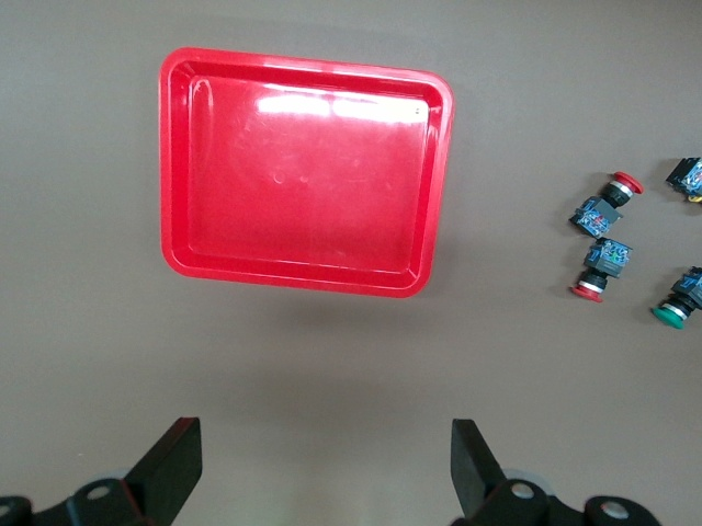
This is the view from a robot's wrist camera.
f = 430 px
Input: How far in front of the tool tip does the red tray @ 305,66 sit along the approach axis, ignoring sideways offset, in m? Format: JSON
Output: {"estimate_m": 0.329}
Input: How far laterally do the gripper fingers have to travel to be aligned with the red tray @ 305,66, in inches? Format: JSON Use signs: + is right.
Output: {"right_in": -1.8}
